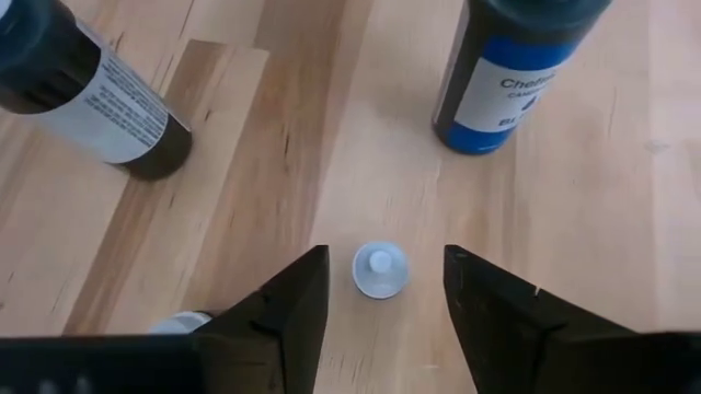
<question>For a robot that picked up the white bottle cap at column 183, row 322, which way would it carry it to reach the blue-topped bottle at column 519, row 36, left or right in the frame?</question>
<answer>right</answer>
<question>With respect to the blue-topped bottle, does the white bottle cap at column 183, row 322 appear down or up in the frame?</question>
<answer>down</answer>
